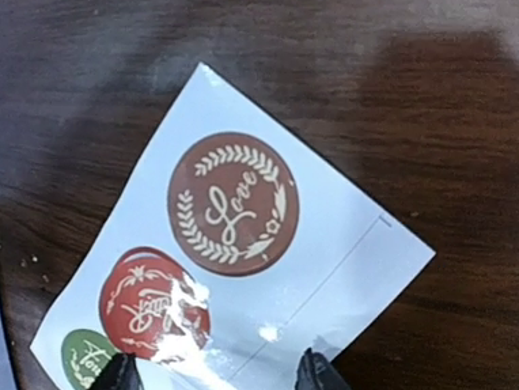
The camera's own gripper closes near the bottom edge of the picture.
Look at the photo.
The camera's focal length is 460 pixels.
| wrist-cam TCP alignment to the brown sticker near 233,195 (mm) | right: 3 / up: 33 |
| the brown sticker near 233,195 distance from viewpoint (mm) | 103 |
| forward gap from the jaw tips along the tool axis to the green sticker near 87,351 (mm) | 27 |
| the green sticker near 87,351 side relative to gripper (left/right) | left |
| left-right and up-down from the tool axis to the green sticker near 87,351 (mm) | left: 40 / down: 26 |
